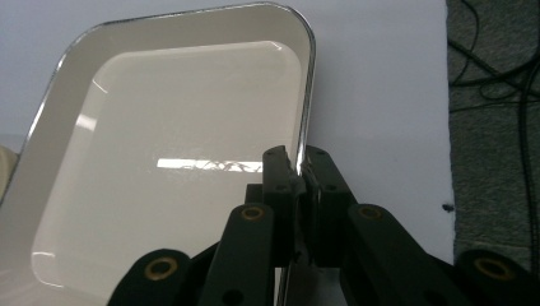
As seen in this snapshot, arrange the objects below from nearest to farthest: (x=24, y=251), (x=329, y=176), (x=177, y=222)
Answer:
(x=329, y=176) < (x=177, y=222) < (x=24, y=251)

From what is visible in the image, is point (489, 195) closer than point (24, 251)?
No

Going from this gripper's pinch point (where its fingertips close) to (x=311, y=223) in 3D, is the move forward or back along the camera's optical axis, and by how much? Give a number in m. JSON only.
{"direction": "back", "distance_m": 0.038}

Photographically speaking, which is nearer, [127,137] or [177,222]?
[177,222]

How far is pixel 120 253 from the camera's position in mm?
116

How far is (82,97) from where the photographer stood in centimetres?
16.7

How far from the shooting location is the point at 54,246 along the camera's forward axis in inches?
5.33

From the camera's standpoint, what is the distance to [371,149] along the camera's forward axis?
0.114 m

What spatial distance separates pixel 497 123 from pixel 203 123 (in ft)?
2.653

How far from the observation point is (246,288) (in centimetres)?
4.8

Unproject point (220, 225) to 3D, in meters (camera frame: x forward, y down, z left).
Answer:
(0.108, 0.028, 0.019)

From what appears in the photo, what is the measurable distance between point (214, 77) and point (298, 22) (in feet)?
0.186

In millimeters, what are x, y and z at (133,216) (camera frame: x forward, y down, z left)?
(122, 28, 60)

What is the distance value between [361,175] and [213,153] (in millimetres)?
64

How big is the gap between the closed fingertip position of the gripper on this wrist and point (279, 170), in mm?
27

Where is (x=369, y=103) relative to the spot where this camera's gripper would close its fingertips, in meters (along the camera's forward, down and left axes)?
(0.006, -0.027, -0.034)

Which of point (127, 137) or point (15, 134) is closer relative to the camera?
point (127, 137)

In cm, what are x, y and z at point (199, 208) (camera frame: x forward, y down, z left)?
(11.4, 2.3, 2.9)

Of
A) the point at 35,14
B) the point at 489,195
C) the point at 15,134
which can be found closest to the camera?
the point at 15,134

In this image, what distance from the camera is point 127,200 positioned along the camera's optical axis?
128mm

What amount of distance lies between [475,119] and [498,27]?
0.276 m

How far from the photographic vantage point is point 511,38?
2.383ft

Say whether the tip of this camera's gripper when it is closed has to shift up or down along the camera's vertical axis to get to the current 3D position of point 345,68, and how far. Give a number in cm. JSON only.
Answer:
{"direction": "up", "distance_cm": 4.5}

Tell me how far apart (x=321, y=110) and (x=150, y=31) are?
3.99 inches

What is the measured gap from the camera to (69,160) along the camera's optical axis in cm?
15.8

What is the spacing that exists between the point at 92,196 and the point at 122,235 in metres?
0.035

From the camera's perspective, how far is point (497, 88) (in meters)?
0.702
